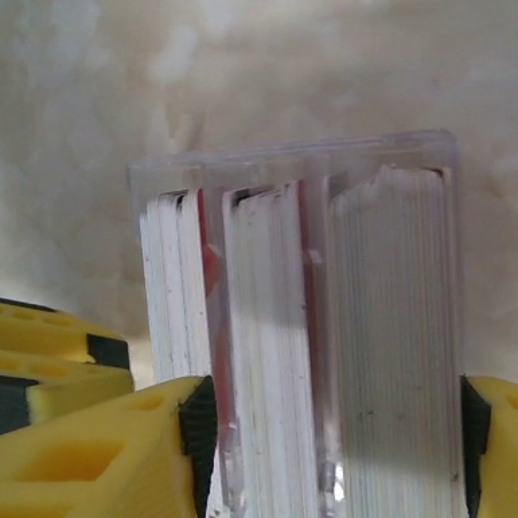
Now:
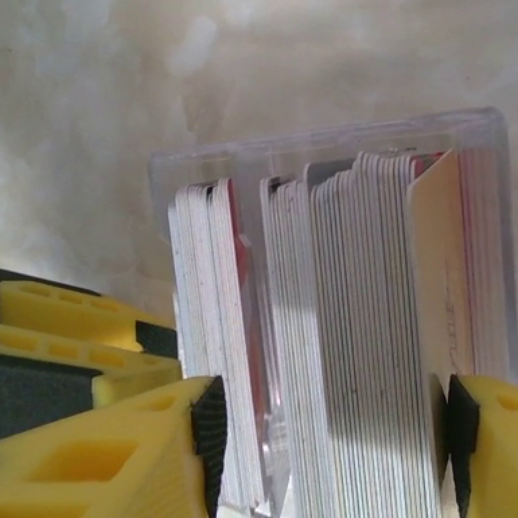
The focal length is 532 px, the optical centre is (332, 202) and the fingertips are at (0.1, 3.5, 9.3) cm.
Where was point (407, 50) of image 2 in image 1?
[374, 55]
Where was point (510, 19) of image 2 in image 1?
[475, 21]
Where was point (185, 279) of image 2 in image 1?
[154, 286]
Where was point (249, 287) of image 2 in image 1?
[218, 296]
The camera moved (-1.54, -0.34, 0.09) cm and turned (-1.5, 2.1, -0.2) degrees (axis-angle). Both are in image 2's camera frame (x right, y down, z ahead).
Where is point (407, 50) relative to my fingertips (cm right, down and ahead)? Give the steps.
Match in image 1: (374, 55)
Lens distortion: small
Corrected for the turn = (374, 55) rotated by (1.5, -2.1, 0.2) degrees = (355, 40)
Disparity in x = 355 − 407 = -52 px
Pixels from centre = 355 − 332 = 23 px
Depth = (focal length × move right − pixels from centre × move ahead) ÷ disparity = (532 × (-1.54) − 23 × 0.09) ÷ (-52) = (-819.28 − 2.07) ÷ (-52) = -821.35 ÷ (-52) = 15.8 cm
Right of the camera = (x − centre x) × depth ÷ focal length = (407 − 332) × 15.8 ÷ 532 = 2.2 cm
Down from the camera = (y − centre y) × depth ÷ focal length = (50 − 202) × 15.8 ÷ 532 = -4.5 cm
Offset = (right, down, depth) − fingertips = (2.2, -4.5, 15.8) − (0.1, 3.5, 9.3) = (2.1, -8.0, 6.5) cm
Would closing now pinch that exact spot? no
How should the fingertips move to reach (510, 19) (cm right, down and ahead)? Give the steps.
Match in image 1: (475, 21)
Lens distortion: small
Corrected for the turn = (475, 21) rotated by (1.5, -2.1, 0.2) degrees = (456, 8)
Disparity in x = 456 − 510 = -54 px
Pixels from centre = 456 − 332 = 124 px
Depth = (focal length × move right − pixels from centre × move ahead) ÷ disparity = (532 × (-1.54) − 124 × 0.09) ÷ (-54) = (-819.28 − 11.16) ÷ (-54) = -830.44 ÷ (-54) = 15.4 cm
Right of the camera = (x − centre x) × depth ÷ focal length = (510 − 332) × 15.4 ÷ 532 = 5.2 cm
Down from the camera = (y − centre y) × depth ÷ focal length = (19 − 202) × 15.4 ÷ 532 = -5.3 cm
Offset = (right, down, depth) − fingertips = (5.2, -5.3, 15.4) − (0.1, 3.5, 9.3) = (5.1, -8.8, 6.1) cm
Would closing now pinch that exact spot? no
